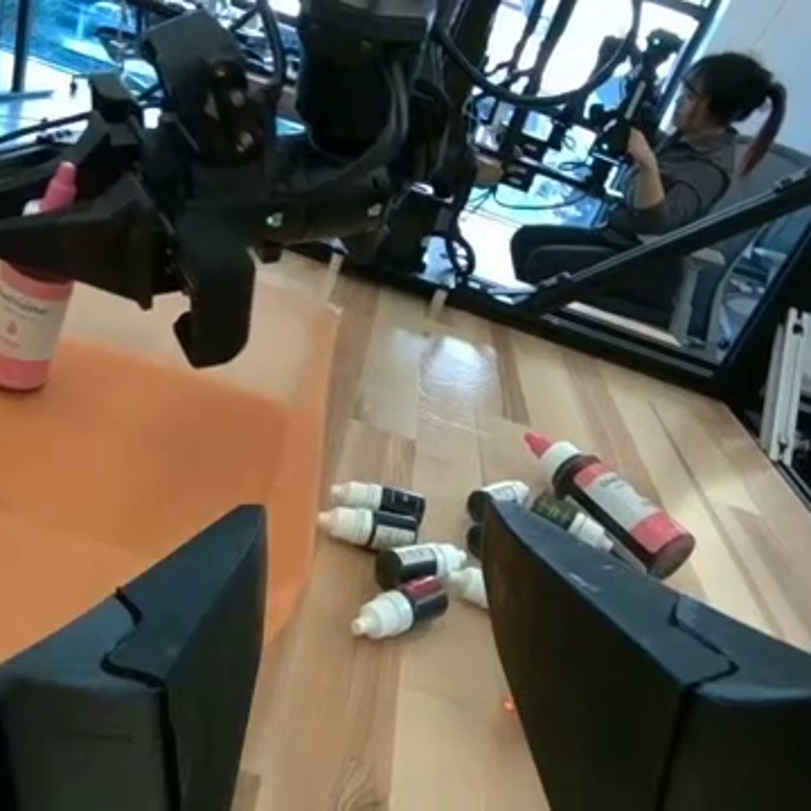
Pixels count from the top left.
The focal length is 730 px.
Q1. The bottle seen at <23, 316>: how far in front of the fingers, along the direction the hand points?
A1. Around 25.1 cm forward.

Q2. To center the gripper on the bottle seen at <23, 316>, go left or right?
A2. Left.

